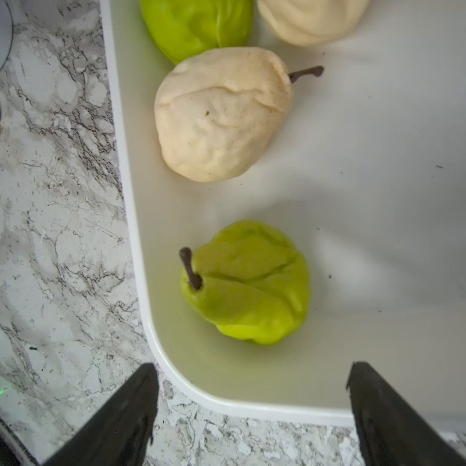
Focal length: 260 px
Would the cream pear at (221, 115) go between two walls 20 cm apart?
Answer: Yep.
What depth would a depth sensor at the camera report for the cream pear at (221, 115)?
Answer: About 13.4 cm.
